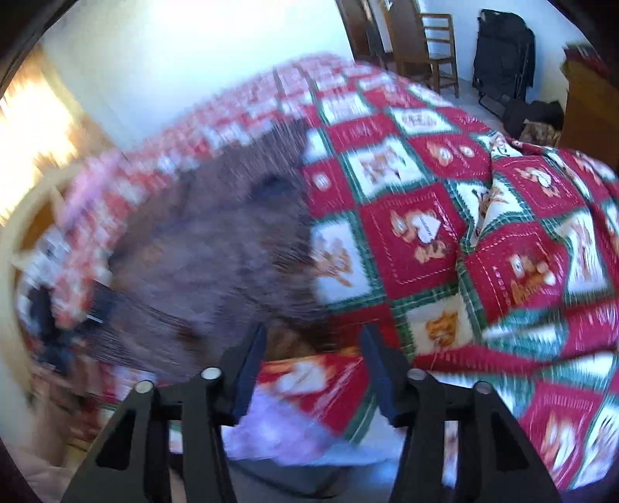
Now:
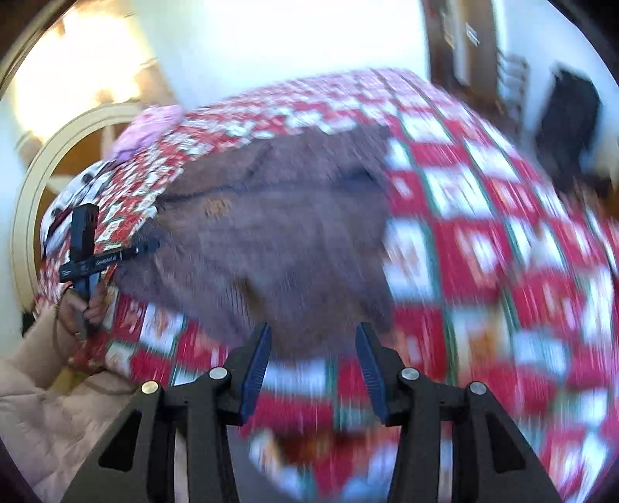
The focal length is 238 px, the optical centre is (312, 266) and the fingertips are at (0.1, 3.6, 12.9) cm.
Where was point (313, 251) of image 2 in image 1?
[239, 279]
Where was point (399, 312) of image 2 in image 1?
[336, 321]
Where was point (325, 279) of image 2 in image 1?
[254, 306]
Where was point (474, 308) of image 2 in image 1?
[426, 293]
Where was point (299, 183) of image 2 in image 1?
[219, 208]
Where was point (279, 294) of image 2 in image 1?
[216, 331]
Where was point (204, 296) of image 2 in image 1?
[157, 349]
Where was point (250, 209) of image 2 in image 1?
[181, 249]
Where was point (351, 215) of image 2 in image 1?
[269, 228]
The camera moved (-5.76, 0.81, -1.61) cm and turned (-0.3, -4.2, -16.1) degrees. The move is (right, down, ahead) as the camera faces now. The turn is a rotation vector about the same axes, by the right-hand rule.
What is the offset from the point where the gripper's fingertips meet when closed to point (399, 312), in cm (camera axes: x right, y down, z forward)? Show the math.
Match in image 1: (336, 321)
Lens distortion: too large to triangulate
Depth ~ 19.4 cm
Right of the camera ~ 7.5 cm
Down from the camera ~ 4.0 cm
From the fingertips = (right, down, depth) - fingertips = (7.5, 4.0, 19.4) - (0.1, 3.6, 12.9) = (7.4, 0.4, 6.5) cm
If I closed now, would that point be between the fingertips? no
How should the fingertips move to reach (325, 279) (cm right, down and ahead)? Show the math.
Match in image 1: (254, 306)
Lens distortion: small
With the camera's turn undone = (254, 306) rotated by (0.3, 4.2, 16.1) degrees = (264, 289)
Parallax in x = 264 - 325 = -61 px
Pixels from centre = 264 - 312 = -48 px
Depth = (focal length * move right - pixels from centre * move ahead) / parallax = (238 * (-5.76) - (-48) * (-1.61)) / (-61) = (-1370.88 - 77.28) / (-61) = -1448.16 / (-61) = 23.7 cm
Right of the camera = (x - centre x) * depth / focal length = (325 - 312) * 23.7 / 238 = 1.3 cm
Down from the camera = (y - centre y) * depth / focal length = (279 - 266) * 23.7 / 238 = 1.3 cm
From the fingertips = (right, down, depth) - fingertips = (1.3, 1.3, 23.7) - (0.1, 3.6, 12.9) = (1.2, -2.3, 10.8) cm
If I closed now, would that point be between the fingertips? no
